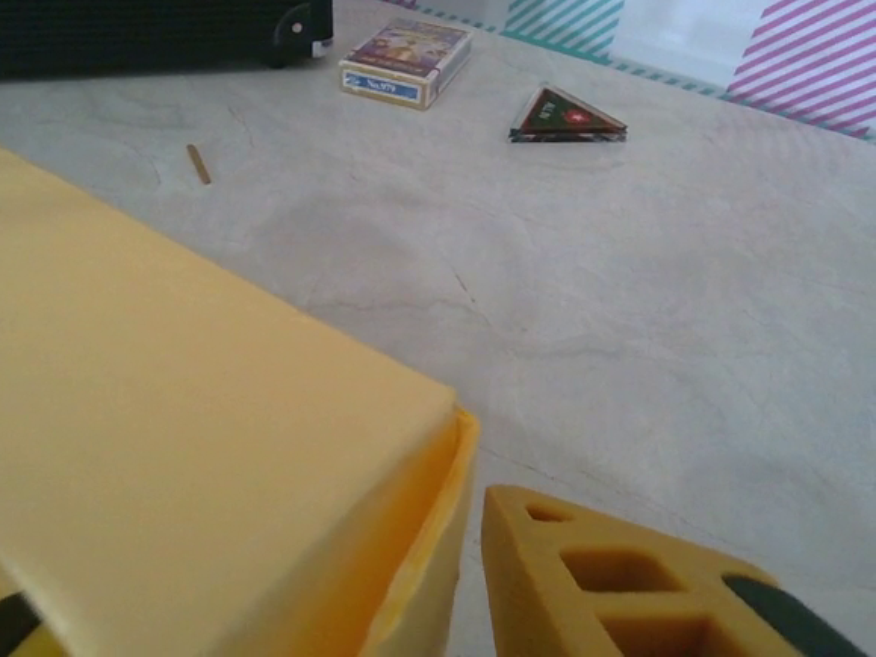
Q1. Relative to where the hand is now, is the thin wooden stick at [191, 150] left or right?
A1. Left.

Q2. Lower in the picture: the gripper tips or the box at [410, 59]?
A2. The gripper tips.

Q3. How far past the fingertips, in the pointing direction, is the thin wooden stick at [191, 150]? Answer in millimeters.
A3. Roughly 255 millimeters.

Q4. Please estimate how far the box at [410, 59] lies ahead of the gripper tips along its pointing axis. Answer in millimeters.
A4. Roughly 328 millimeters.

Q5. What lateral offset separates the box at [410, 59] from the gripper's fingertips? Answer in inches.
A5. Right 0.5 inches.

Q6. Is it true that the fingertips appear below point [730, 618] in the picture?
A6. No.

